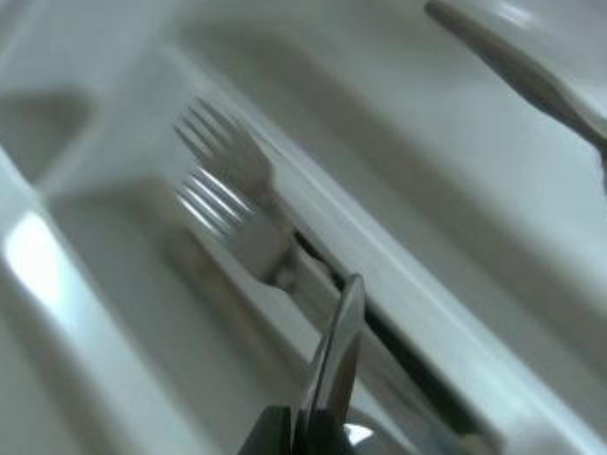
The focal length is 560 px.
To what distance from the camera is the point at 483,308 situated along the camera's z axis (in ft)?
0.662

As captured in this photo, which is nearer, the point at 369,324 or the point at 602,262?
the point at 602,262

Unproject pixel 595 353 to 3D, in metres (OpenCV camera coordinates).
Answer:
(0.107, 0.046, 0.206)

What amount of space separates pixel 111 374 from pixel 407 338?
0.155m

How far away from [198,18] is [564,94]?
0.157 metres

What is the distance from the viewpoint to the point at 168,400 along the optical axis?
0.226 m

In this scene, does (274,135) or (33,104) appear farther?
(33,104)

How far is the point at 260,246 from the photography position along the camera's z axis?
26.0cm

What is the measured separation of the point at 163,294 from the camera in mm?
268

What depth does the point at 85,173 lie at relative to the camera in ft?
0.886

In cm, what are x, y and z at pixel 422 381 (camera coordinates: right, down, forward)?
(4.8, 6.3, 22.9)

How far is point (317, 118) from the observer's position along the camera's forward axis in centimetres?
26.1

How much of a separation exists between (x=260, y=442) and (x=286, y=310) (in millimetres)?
178

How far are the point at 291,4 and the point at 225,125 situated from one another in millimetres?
67

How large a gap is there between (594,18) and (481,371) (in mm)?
132

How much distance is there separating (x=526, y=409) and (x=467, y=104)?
12.3 centimetres

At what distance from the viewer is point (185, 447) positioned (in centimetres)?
26.6

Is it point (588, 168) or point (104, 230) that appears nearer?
point (588, 168)

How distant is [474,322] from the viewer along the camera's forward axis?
19.1 centimetres

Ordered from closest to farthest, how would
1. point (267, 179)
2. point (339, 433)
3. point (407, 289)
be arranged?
point (339, 433), point (407, 289), point (267, 179)

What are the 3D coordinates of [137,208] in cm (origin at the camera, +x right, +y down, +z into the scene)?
(-8.7, -1.0, 29.3)

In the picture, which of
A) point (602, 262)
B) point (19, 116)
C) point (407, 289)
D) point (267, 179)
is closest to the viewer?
point (602, 262)

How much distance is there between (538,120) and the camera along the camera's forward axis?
22.5 centimetres
